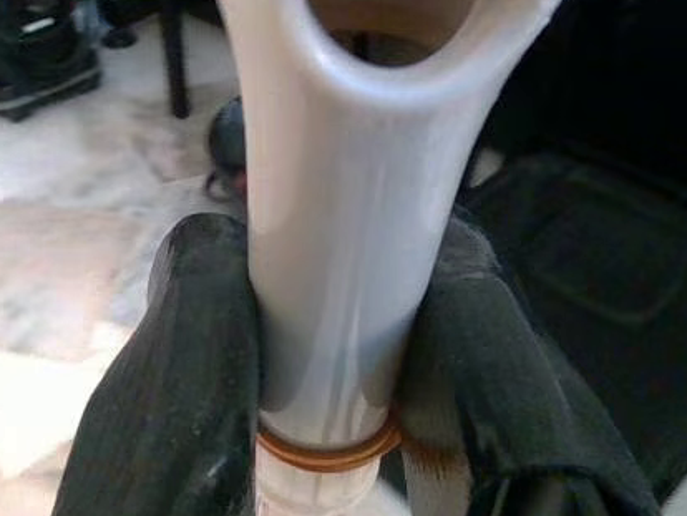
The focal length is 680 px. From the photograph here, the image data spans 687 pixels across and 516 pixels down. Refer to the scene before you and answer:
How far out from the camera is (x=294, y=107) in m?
0.060

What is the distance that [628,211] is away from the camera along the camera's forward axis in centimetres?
95.2

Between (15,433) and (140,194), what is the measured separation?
1.544 feet

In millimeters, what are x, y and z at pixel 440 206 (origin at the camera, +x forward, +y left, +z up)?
(70, -10, 5)

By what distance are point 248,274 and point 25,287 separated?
108.6cm

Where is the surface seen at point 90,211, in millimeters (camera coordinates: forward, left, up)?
(1158, 449, 82)

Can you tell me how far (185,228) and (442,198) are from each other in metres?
0.038

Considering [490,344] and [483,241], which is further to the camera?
[483,241]

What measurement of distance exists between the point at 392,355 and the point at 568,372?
21mm

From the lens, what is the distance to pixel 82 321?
101.4cm

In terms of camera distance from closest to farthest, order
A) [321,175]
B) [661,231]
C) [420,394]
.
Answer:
1. [321,175]
2. [420,394]
3. [661,231]

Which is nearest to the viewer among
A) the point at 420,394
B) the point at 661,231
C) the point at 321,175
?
the point at 321,175

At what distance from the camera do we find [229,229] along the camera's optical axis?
0.087 meters

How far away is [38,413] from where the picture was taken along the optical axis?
0.917m

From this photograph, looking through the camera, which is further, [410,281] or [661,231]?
[661,231]

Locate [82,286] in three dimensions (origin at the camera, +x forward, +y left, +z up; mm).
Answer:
(1057, 421, -46)

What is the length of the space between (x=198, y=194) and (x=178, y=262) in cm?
116.0

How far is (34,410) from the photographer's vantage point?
0.919 metres

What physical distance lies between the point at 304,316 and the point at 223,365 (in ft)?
0.045

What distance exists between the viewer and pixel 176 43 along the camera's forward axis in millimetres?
1220

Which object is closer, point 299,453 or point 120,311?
point 299,453

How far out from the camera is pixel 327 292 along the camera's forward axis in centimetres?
7.3

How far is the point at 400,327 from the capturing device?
3.16 inches
